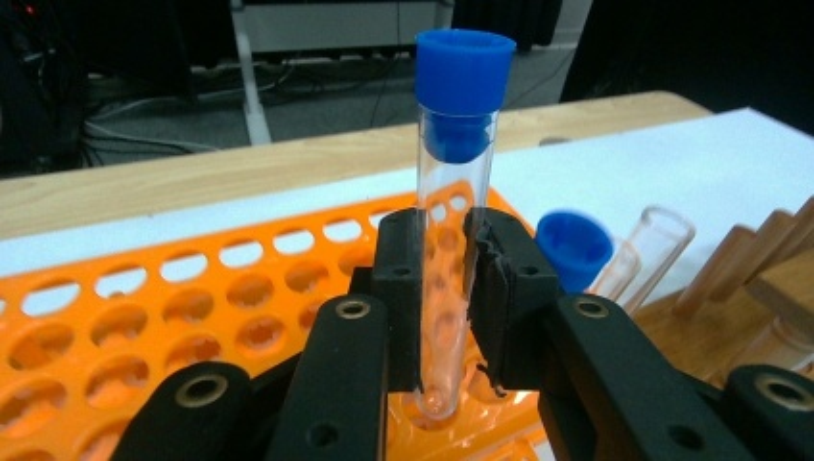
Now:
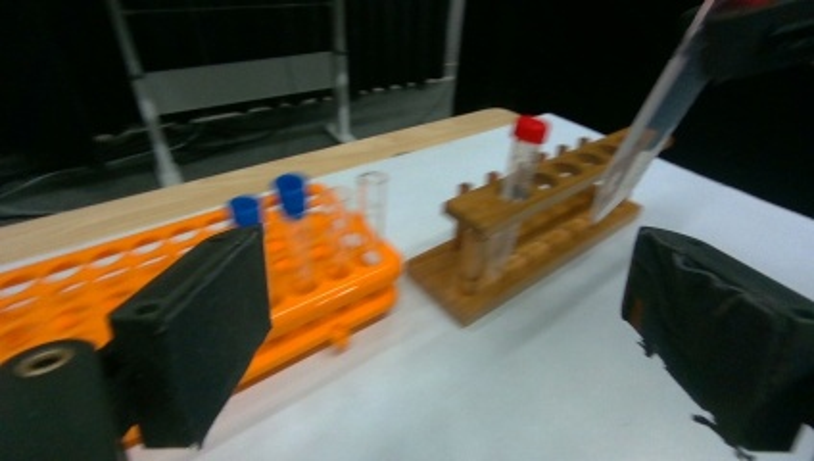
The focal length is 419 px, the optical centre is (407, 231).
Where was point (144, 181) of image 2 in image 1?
[232, 119]
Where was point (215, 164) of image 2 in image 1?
[301, 110]
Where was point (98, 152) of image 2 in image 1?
[192, 84]
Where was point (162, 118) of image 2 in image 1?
[254, 55]
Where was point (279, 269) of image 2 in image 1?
[445, 341]
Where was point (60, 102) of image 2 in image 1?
[162, 28]
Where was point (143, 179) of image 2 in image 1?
[230, 117]
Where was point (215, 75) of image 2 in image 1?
[314, 16]
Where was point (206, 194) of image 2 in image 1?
[309, 162]
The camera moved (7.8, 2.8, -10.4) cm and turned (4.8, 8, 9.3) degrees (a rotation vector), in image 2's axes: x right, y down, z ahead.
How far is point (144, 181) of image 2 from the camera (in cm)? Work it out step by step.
In image 1: (232, 119)
Lens distortion: small
Without the rotation = (232, 119) rotated by (-4.8, -8, -9.3) degrees = (148, 185)
Parallax in x = 148 - 144 = 4 px, too small to triangulate
Depth ≈ 160.4 cm
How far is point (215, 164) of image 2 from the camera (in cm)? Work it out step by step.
In image 1: (301, 110)
Lens distortion: small
Without the rotation = (301, 110) rotated by (-4.8, -8, -9.3) degrees = (223, 166)
Parallax in x = 223 - 215 = 8 px, too small to triangulate
Depth ≈ 172.2 cm
